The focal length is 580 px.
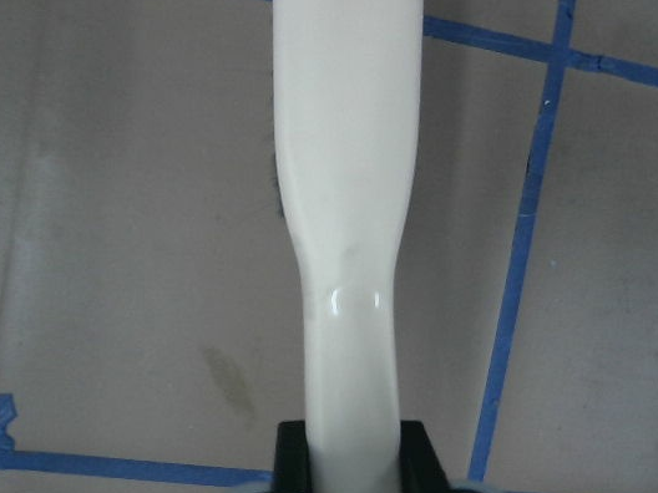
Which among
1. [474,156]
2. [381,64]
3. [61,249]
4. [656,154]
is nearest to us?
[381,64]

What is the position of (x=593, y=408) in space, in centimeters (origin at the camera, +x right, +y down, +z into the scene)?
(14.9, 9.1, 33.1)

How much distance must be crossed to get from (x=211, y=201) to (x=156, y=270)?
4.3 centimetres

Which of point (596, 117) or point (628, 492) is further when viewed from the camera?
point (628, 492)

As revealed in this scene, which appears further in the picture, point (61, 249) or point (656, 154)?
point (656, 154)

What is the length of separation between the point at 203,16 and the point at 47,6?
0.070 metres

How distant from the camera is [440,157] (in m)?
0.301

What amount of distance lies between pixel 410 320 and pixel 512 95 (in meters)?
0.129

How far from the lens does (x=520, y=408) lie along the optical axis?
1.057ft

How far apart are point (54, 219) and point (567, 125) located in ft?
0.868

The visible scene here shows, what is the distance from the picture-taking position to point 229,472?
0.964 ft

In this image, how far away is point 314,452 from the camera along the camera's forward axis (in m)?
0.143

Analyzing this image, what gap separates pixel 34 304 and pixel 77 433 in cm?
6.7

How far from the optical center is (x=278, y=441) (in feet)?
0.476

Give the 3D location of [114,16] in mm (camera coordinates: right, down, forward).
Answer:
(-100, -107, 265)

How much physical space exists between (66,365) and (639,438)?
31.6 cm

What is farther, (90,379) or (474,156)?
(474,156)

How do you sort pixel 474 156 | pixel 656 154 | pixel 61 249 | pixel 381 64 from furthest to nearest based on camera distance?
pixel 656 154
pixel 474 156
pixel 61 249
pixel 381 64

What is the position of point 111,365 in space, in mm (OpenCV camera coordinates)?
(-106, 58, 278)

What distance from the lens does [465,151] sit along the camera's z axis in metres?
0.303

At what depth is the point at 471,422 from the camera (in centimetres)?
31.7

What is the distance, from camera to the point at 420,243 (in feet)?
0.993

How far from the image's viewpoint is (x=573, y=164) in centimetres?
31.5
